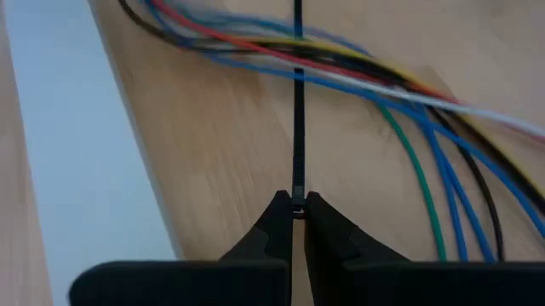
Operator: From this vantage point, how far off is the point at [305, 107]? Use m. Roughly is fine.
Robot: Close to 0.14m.
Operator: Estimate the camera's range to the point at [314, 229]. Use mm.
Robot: 79mm, roughly.
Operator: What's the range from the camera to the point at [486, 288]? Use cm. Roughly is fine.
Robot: 4cm, roughly.
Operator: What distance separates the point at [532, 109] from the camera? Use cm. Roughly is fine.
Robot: 13cm, roughly.
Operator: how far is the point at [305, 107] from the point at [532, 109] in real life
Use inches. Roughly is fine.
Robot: I'd say 4in.
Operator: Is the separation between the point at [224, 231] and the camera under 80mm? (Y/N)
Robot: N.
